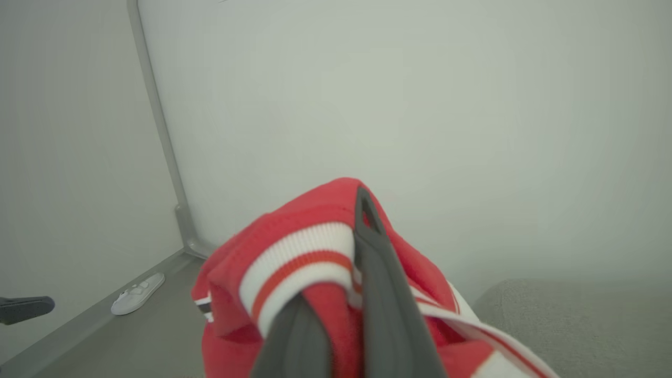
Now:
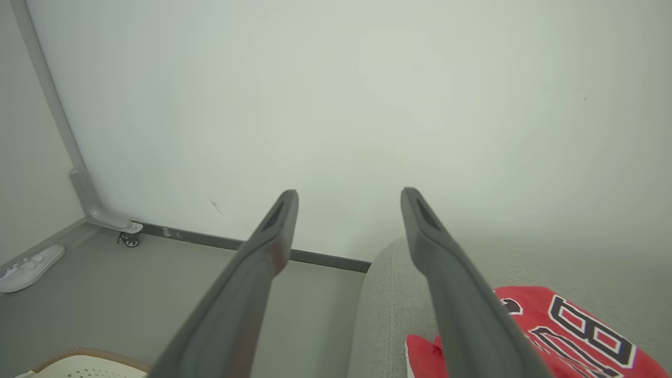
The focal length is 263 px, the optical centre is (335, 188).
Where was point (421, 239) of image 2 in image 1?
on the gripper
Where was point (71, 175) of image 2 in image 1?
[176, 210]
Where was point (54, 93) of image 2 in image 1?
[168, 142]
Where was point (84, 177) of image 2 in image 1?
[186, 212]
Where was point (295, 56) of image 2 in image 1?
[380, 98]
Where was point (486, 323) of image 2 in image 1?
on the gripper
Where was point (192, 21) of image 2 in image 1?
[287, 76]
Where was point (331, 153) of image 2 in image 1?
[414, 189]
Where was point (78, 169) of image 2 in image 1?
[181, 204]
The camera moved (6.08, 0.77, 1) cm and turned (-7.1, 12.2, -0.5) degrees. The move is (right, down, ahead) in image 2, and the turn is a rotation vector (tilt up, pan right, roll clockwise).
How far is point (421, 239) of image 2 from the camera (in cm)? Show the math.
In image 1: it moves with the camera, so can't triangulate
Depth ≈ 8.5 cm
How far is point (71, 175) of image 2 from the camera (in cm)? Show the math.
In image 1: (176, 210)
Lens distortion: too large to triangulate
Depth ≈ 76.0 cm
